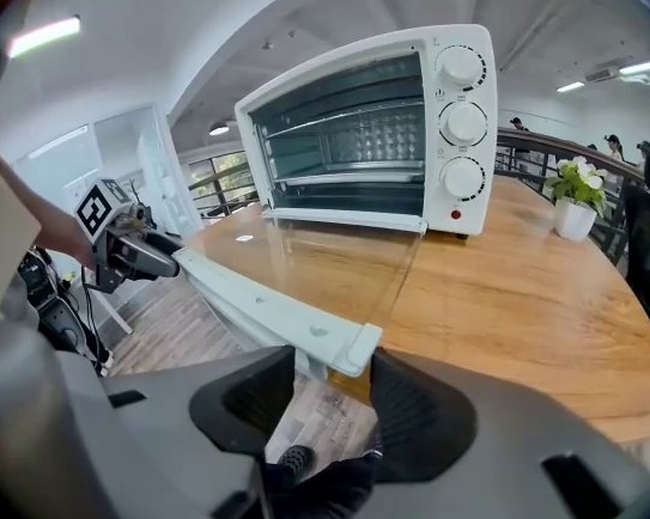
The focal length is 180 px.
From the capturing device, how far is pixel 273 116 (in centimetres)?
32.3

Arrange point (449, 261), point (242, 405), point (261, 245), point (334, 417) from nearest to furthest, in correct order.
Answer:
point (242, 405) < point (449, 261) < point (261, 245) < point (334, 417)

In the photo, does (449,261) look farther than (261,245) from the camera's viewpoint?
No

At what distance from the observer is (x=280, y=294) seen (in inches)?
5.26

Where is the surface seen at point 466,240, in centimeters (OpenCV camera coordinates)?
(21.1, -2.8, 22.6)

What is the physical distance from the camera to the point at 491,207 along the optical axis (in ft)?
1.014

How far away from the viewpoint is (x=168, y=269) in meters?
0.214

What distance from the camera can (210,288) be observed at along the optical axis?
0.160 m

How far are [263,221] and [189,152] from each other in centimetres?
569.1

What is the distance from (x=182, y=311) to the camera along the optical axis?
1415 millimetres

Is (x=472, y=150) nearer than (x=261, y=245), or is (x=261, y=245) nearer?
(x=472, y=150)

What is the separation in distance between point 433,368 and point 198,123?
5.998 meters

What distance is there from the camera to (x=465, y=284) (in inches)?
6.48

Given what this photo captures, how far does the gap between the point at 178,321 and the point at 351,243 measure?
1771 mm

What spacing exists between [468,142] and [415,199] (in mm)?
133

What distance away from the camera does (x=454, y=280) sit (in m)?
0.172

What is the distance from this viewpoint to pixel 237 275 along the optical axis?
167 mm

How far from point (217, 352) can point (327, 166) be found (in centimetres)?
123.5

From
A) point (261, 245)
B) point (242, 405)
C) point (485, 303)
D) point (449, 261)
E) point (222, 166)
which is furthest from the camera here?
point (222, 166)

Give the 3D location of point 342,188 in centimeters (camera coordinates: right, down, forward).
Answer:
(3.6, -14.6, 35.4)

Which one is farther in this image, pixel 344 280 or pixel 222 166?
pixel 222 166

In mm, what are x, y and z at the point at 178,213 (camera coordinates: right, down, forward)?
(-2527, -788, 2624)

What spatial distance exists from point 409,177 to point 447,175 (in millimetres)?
69
